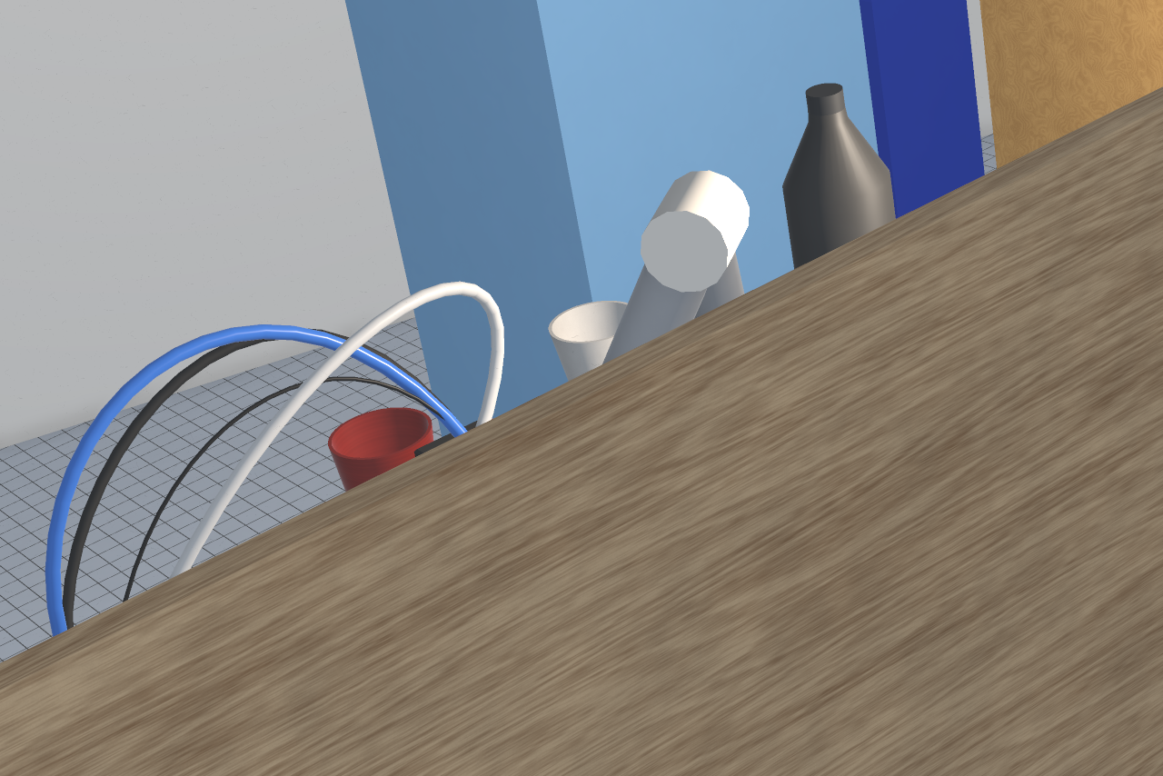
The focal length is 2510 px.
Length of the straight line joining the point at (x=576, y=311) and the point at (x=865, y=463)? [m]
Answer: 0.99
Which is further into the scene, the point at (x=150, y=353) or the point at (x=571, y=373)?
Answer: point at (x=150, y=353)
What is the distance between the camera and the point at (x=576, y=311)? [m]
Answer: 2.29
how far away is the point at (x=865, y=463) from the camera in this shot
[m]
Answer: 1.31
